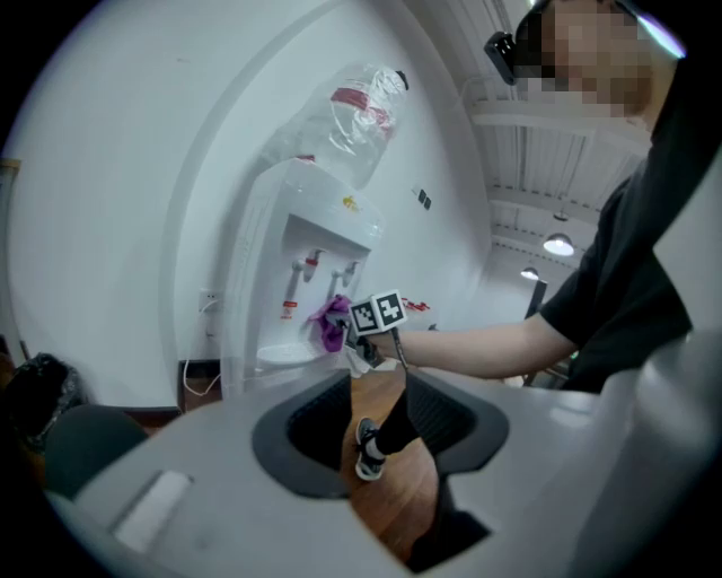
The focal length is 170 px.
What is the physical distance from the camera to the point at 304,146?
309 mm

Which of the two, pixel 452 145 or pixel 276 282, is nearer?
pixel 276 282

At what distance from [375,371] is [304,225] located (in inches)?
41.10

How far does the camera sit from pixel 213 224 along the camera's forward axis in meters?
0.44

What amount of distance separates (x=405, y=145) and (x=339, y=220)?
1040mm

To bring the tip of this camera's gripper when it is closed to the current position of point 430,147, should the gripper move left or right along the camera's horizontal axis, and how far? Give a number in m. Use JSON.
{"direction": "right", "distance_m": 0.497}

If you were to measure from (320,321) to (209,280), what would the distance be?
47.3 cm

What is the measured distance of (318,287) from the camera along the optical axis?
39.1cm

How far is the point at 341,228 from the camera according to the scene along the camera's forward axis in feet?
1.10

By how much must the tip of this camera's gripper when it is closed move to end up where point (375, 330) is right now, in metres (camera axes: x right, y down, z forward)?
(0.007, 0.018, 0.176)

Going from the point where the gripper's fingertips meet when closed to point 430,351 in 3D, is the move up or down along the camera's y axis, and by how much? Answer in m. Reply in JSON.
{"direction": "down", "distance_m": 0.058}

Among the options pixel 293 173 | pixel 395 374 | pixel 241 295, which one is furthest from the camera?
pixel 395 374

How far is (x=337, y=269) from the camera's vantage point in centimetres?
41.4

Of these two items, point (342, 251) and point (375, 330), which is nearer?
point (375, 330)

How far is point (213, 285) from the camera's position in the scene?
50.0 cm

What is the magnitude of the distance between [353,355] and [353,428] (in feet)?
1.28

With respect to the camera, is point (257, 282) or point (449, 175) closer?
point (257, 282)

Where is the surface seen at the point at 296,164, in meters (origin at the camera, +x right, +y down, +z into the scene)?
(-0.114, -0.201, 0.228)

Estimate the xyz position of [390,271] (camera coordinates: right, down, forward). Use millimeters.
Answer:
(180, -124, 1239)

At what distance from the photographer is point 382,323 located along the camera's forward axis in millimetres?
280

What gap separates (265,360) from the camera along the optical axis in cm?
29.6

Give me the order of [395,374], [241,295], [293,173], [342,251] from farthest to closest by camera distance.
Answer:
[395,374]
[342,251]
[241,295]
[293,173]

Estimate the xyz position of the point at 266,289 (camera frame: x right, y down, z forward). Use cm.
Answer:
(-17.2, 0.2, 26.9)

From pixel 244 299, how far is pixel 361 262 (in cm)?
28.9

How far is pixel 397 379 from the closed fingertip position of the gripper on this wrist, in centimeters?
112.3

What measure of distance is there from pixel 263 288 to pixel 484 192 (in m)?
3.37

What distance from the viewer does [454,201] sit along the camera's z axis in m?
1.64
